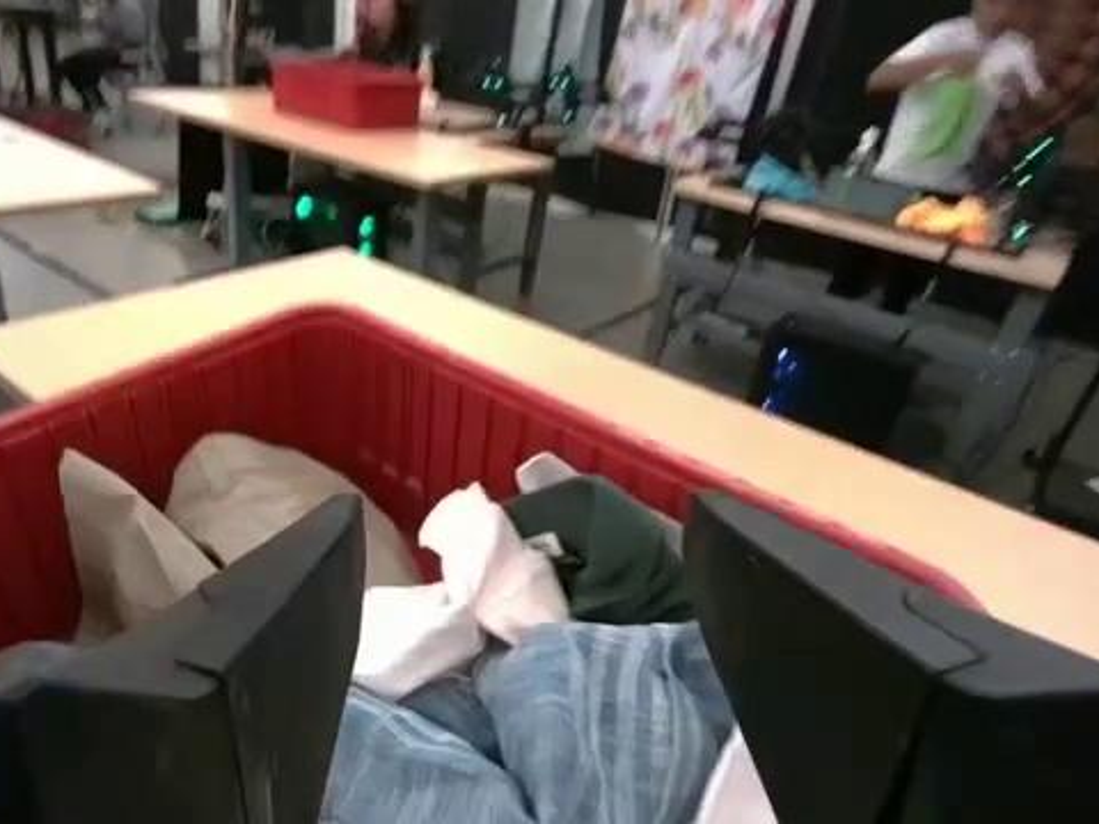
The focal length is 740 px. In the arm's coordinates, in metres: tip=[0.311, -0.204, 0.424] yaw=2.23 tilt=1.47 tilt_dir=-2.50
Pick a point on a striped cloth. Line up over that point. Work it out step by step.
Striped cloth: pixel (564, 722)
Going straight down, the gripper lands: below the picture
Error right in the picture ≈ 0.062 m
Error up in the picture ≈ 0.143 m
Picture right, in the arm's axes = (cos(yaw), sin(yaw)) = (cos(2.23), sin(2.23)) = (-0.612, 0.790)
Picture up, in the arm's axes = (-sin(yaw), cos(yaw)) = (-0.790, -0.612)
Move = error right × picture right + error up × picture up = 0.062 × (-0.612, 0.790) + 0.143 × (-0.790, -0.612) = (-0.151, -0.039) m
Target = tip + move = (0.311, -0.204) + (-0.151, -0.039) = (0.160, -0.243) m
Length of the move = √((-0.151)² + (-0.039)²) = 0.156 m
Already lined up (within 0.02 m)? 0.156 ≥ 0.02, so no
